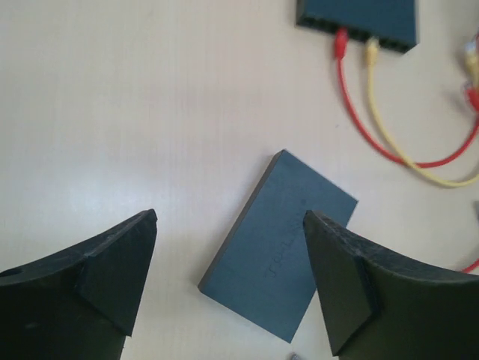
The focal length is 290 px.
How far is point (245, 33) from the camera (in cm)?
32.8
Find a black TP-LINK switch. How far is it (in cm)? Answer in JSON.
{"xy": [388, 20], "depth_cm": 35.2}
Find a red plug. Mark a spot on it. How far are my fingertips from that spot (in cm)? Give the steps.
Where the fingertips would meet: at (230, 216), depth ≈ 14.9 cm
Red plug: at (341, 39), depth ≈ 34.1 cm
Ahead = object depth − fingertip depth = 34.1 − 14.9 = 19.2 cm
Right of the fingertips ≈ 12.3 cm
Down from the fingertips ≈ -18.6 cm
Straight-line distance = √(ahead² + right² + down²) = √(19.2² + 12.3² + (-18.6)²) = 29.4 cm
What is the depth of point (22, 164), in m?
0.254
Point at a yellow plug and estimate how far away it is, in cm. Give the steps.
Location: (373, 44)
Edge pixels: (372, 37), (372, 65)
Size in the image = 65 − 37 = 28 px
Real size ≈ 3.3 cm
Depth = focal length × real size / size in the image = 290 × 3.3 / 28 = 34.2 cm
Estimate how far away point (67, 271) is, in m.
0.076
